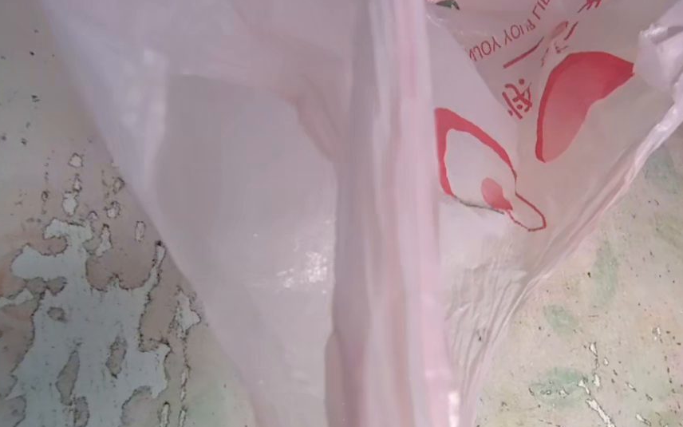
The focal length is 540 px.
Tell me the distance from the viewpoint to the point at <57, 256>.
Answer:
Approximately 22.7 centimeters.
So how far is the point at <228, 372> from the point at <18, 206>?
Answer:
Roughly 9.1 centimeters in a straight line.
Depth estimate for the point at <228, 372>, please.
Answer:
About 22.2 centimeters.
